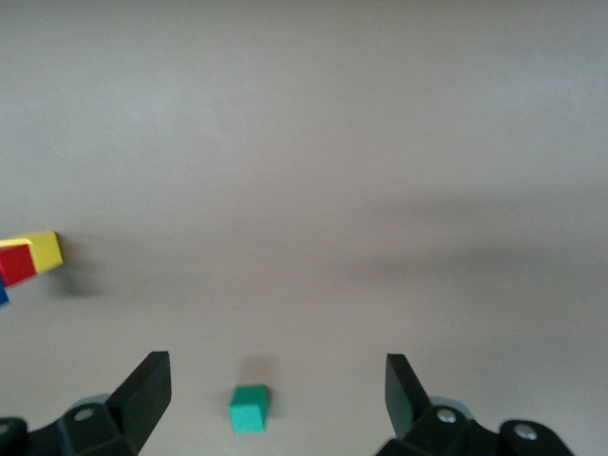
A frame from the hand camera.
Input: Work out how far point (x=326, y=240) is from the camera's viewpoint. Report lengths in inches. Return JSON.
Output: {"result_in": 21.1}
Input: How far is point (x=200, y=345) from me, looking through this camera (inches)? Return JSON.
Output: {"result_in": 23.0}
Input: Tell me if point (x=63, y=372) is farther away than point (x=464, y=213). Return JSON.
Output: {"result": true}
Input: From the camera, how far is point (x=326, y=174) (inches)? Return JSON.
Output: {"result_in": 20.2}
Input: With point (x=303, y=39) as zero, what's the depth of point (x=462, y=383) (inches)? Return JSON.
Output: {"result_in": 4.1}
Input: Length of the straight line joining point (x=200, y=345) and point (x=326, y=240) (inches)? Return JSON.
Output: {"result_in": 10.4}
